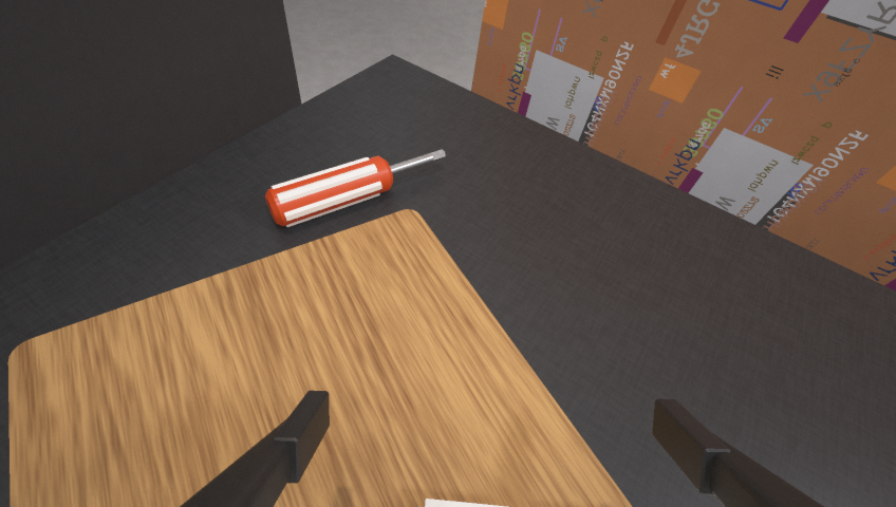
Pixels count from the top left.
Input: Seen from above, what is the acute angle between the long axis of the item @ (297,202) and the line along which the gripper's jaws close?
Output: 34 deg
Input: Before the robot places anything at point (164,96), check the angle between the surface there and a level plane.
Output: 90 deg
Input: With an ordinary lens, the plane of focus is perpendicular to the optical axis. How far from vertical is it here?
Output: 51 deg
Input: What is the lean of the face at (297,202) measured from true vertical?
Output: 36 deg
